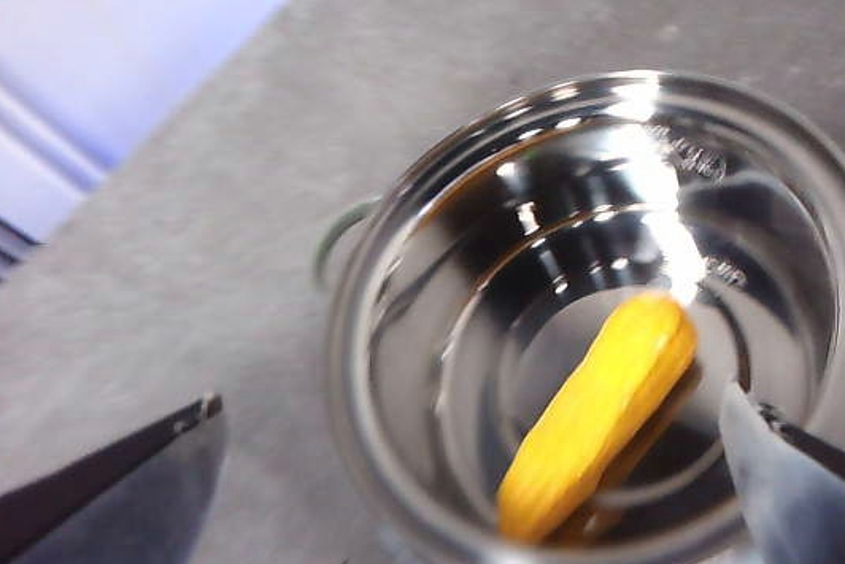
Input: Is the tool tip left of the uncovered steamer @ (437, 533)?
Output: No.
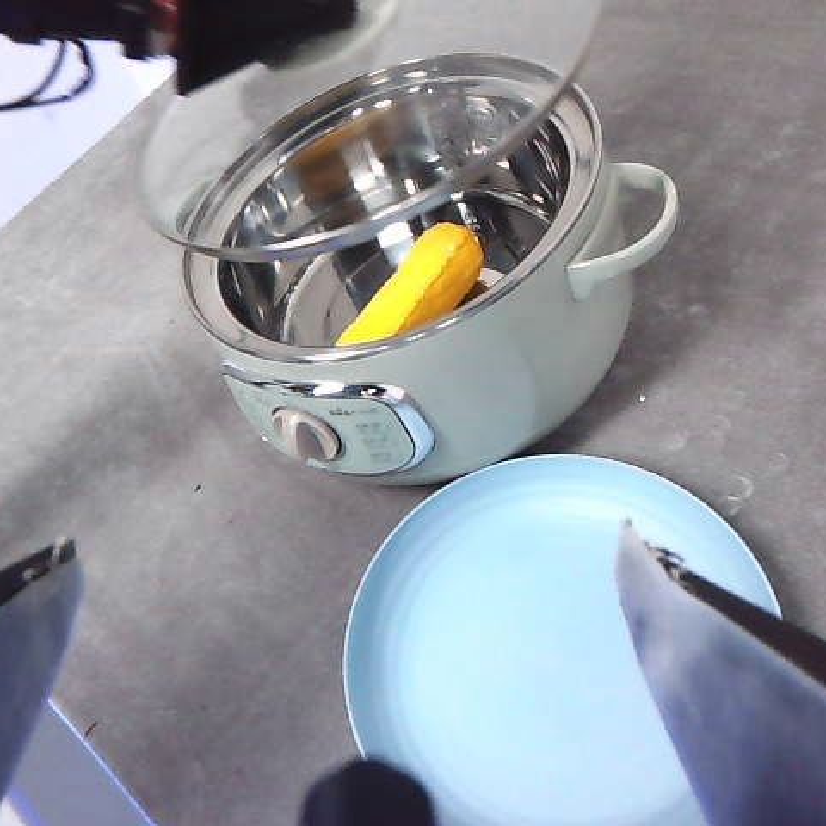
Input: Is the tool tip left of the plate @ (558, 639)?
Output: Yes.
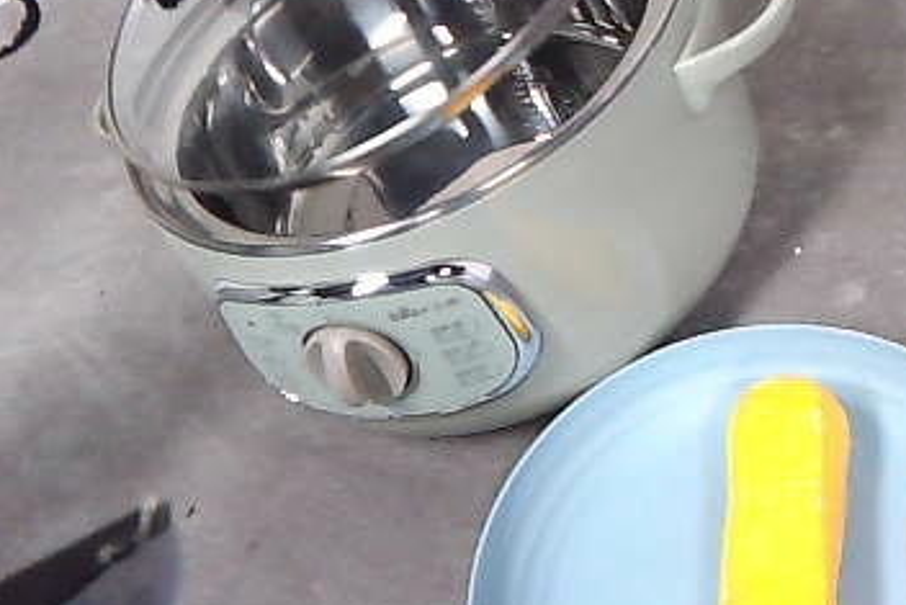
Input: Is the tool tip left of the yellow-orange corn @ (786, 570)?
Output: Yes.
